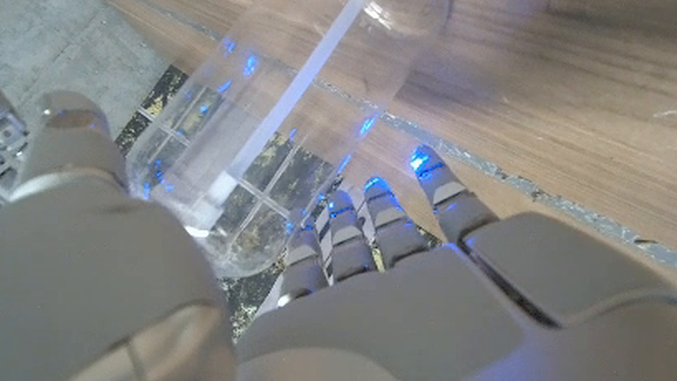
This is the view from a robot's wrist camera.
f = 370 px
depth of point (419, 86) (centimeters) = 23
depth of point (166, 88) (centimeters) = 89
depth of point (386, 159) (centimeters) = 39
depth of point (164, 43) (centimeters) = 70
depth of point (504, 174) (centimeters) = 25
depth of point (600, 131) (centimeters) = 16
